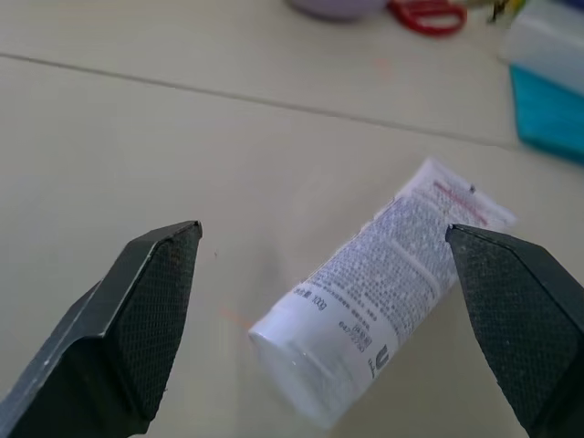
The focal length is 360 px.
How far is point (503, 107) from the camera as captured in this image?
312 millimetres

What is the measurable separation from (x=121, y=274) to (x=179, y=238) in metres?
0.019

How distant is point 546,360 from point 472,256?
0.031 meters

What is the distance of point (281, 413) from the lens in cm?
12.8

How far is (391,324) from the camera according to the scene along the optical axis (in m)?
0.141

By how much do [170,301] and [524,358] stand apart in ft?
0.234

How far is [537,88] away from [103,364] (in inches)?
14.97

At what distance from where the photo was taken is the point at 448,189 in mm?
202

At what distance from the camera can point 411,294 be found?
0.151m

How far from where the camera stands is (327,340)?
128mm

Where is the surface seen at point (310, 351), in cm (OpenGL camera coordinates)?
(0.8, -4.6, -12.5)

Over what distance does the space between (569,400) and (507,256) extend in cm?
2.7

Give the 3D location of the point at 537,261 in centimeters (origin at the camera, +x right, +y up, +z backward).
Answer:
(5.0, -0.9, -7.1)

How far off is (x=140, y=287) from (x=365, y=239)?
122mm

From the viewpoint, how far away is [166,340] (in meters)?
0.074

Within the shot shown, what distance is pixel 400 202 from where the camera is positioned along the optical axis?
19.0cm

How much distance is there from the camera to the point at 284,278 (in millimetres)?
164

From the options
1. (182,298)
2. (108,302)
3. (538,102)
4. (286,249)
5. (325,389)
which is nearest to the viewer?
(108,302)

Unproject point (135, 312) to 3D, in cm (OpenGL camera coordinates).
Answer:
(-2.7, -1.6, -6.3)

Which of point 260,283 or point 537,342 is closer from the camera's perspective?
point 537,342

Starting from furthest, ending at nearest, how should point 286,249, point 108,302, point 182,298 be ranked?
point 286,249
point 182,298
point 108,302

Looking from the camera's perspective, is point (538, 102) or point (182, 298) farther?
point (538, 102)

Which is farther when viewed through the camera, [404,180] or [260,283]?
[404,180]
